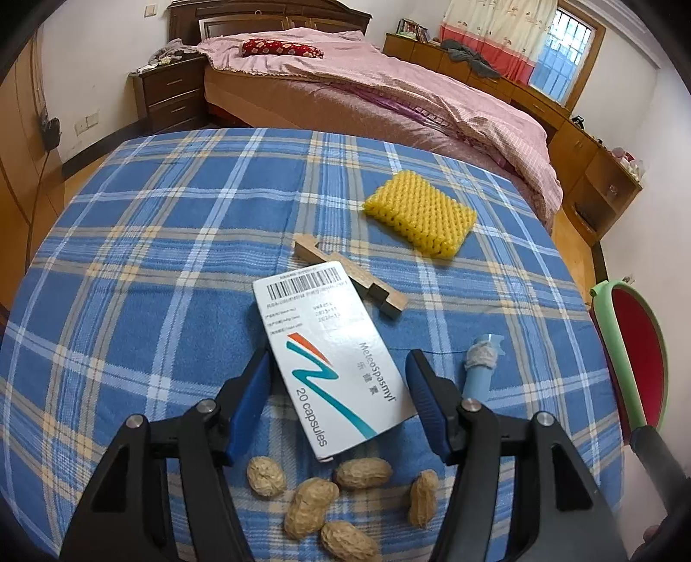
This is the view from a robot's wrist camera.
**Of the two, the spot at (303, 322) and the spot at (338, 243), which is closest to the camera?**
the spot at (303, 322)

**Identify the one closer to the camera: the spot at (434, 264) or the spot at (246, 315).**
the spot at (246, 315)

**farther from camera: the spot at (238, 241) or the spot at (565, 209)?**
the spot at (565, 209)

**does the spot at (443, 502) sit further than 5.9 centimetres away from the lens**
yes

**Find the real distance, not the image one, between the spot at (303, 322) and the spot at (238, 241). Report lengths in centimeters.**
8.3 centimetres

**Quick check: how far is the spot at (565, 209) from the spot at (246, 315)? Report lengths in centimeters.**
286.3 centimetres

